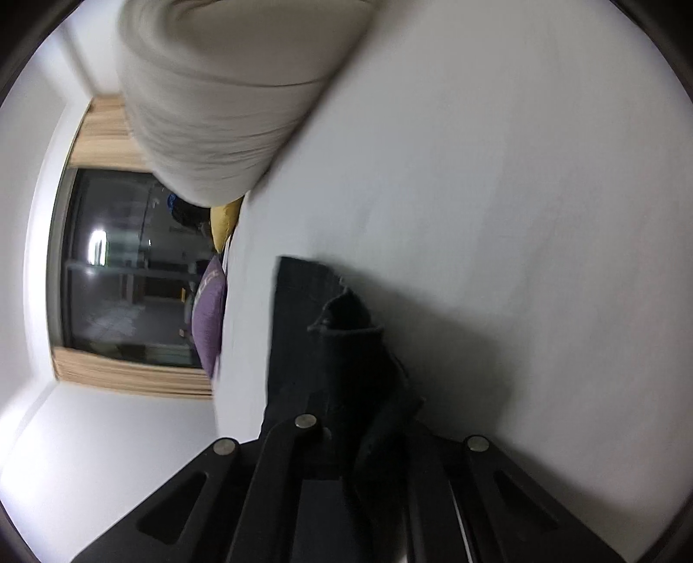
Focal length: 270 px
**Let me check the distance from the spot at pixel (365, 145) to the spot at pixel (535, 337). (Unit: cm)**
Roughly 17 centimeters in a straight line.

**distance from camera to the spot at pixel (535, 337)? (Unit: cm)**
About 7 centimeters.

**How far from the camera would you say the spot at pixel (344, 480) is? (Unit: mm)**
Estimated at 81 millimeters.

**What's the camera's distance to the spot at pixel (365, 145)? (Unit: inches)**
Depth: 7 inches.

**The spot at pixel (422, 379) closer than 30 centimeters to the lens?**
Yes.

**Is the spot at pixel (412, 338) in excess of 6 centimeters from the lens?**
Yes.

